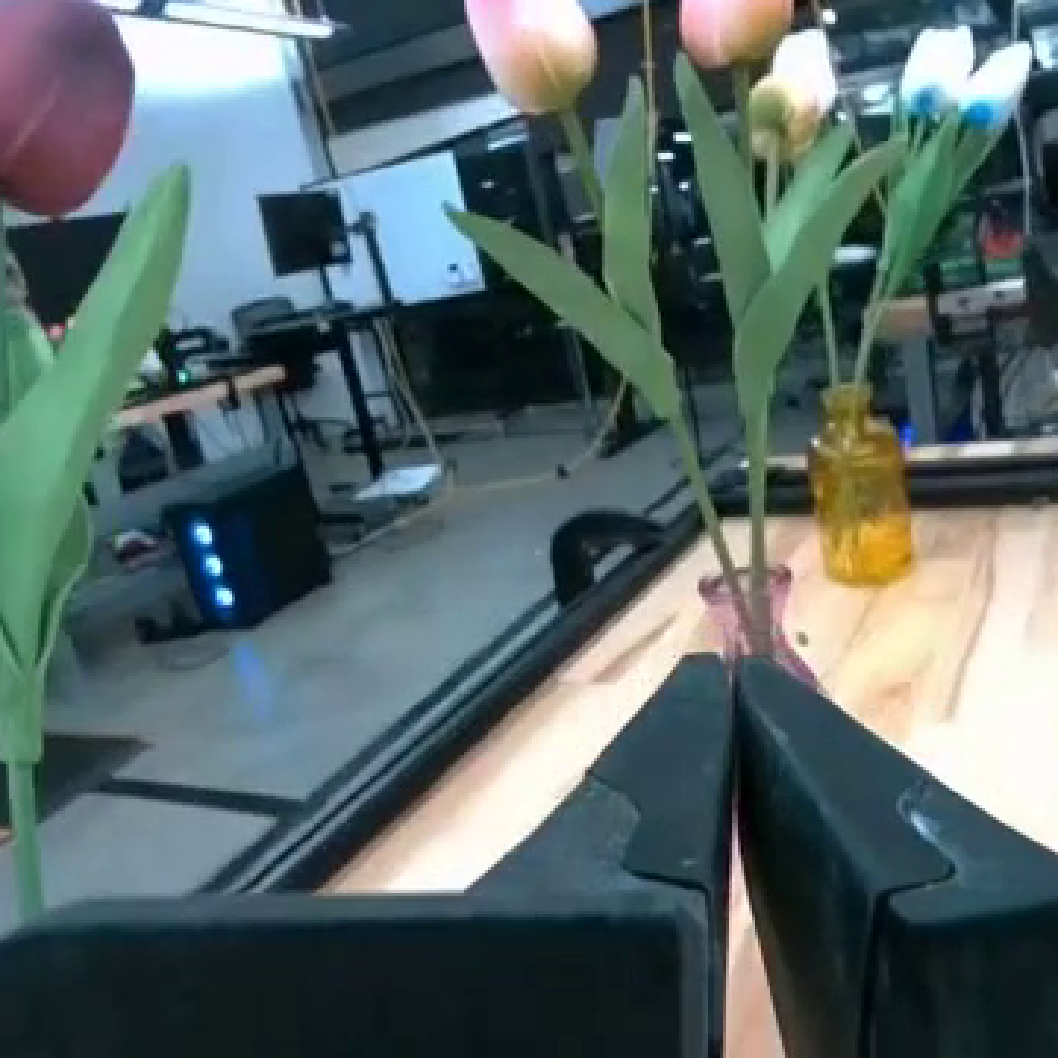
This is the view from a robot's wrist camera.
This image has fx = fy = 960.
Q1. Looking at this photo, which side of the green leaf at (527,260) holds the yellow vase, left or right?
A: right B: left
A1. A

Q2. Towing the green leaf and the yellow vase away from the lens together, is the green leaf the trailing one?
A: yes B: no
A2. A

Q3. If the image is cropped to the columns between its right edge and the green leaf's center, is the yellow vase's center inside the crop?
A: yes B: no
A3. A

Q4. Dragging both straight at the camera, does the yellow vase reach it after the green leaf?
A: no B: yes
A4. B

